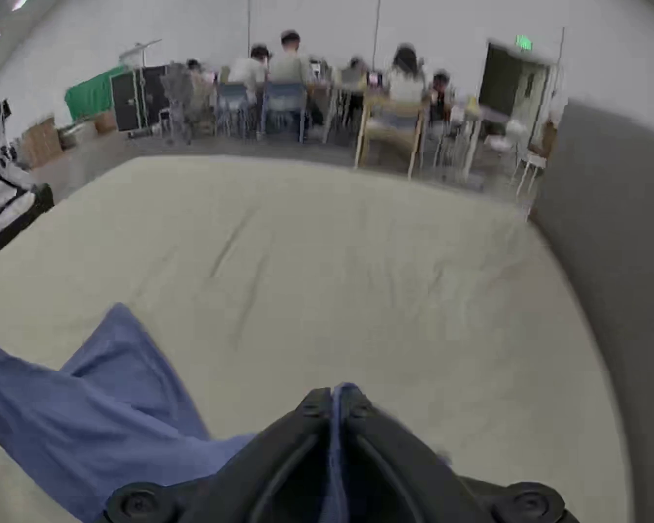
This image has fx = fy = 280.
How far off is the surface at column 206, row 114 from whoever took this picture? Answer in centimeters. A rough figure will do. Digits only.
344
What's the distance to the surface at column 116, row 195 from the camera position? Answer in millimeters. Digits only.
896
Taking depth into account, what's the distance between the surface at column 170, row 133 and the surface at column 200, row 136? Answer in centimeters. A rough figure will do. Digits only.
97
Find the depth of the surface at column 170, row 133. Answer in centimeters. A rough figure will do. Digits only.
408
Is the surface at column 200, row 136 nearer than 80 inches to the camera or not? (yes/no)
No
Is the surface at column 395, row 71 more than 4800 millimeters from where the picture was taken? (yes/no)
No
